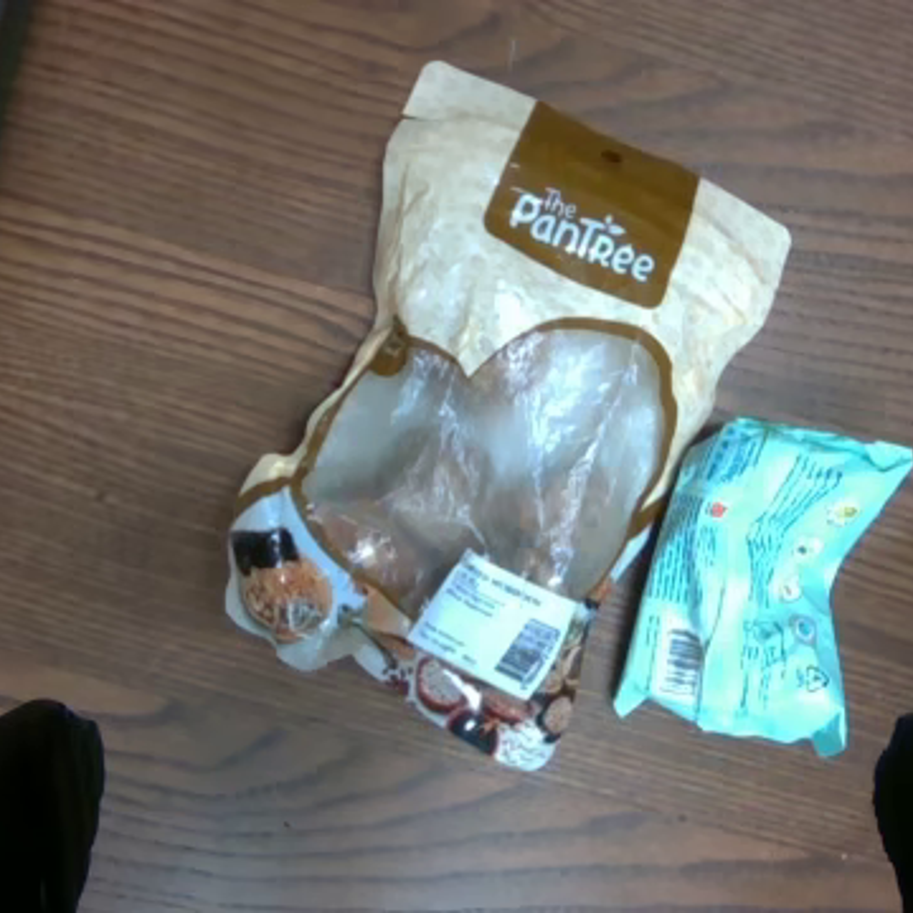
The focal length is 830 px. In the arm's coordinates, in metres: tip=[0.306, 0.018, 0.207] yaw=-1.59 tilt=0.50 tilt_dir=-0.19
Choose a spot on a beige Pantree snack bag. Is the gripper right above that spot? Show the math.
Beige Pantree snack bag: at (437, 533)
Where the gripper would land: (426, 579)
Offset right in the image ≈ 0.003 m
Offset up in the image ≈ 0.016 m
Image right, in the arm's axes = (cos(yaw), sin(yaw)) = (cos(-1.59), sin(-1.59)) = (-0.019, -1.000)
Image up, in the arm's axes = (-sin(yaw), cos(yaw)) = (1.000, -0.019)
Move = offset right * image right + offset up * image up = 0.003 * (-0.019, -1.000) + 0.016 * (1.000, -0.019) = (0.016, -0.003) m
Target = tip + move = (0.306, 0.018) + (0.016, -0.003) = (0.322, 0.015) m
Length of the move = sqrt(0.016^2 + (-0.003)^2) = 0.016 m
Lined up (within 0.02 m)? 0.016 < 0.02, so yes
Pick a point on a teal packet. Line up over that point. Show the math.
Teal packet: at (779, 495)
Where the gripper would land: (426, 579)
Offset right in the image ≈ 0.121 m
Offset up in the image ≈ 0.029 m
Image right, in the arm's axes = (cos(yaw), sin(yaw)) = (cos(-1.59), sin(-1.59)) = (-0.019, -1.000)
Image up, in the arm's axes = (-sin(yaw), cos(yaw)) = (1.000, -0.019)
Move = offset right * image right + offset up * image up = 0.121 * (-0.019, -1.000) + 0.029 * (1.000, -0.019) = (0.027, -0.122) m
Target = tip + move = (0.306, 0.018) + (0.027, -0.122) = (0.333, -0.104) m
Length of the move = sqrt(0.027^2 + (-0.122)^2) = 0.125 m
Lined up before moving (within 0.02 m)? 0.125 >= 0.02, so no
